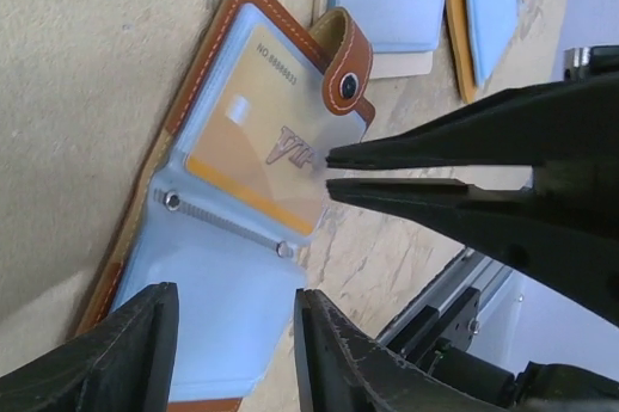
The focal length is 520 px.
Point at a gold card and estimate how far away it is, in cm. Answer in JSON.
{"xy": [270, 136], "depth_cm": 18.9}
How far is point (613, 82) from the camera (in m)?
0.117
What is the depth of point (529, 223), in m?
0.144
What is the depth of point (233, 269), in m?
0.195
